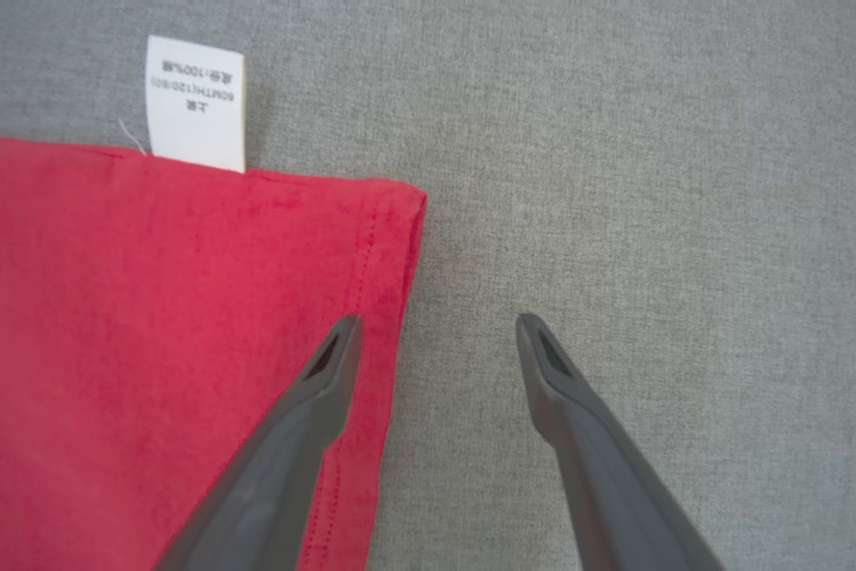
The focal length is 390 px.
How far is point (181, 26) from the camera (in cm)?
12.6
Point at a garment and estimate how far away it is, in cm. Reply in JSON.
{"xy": [154, 276], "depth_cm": 11.5}
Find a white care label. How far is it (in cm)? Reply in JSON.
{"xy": [193, 72], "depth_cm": 10.1}
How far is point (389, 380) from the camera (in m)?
0.12
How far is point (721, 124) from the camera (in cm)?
13.9
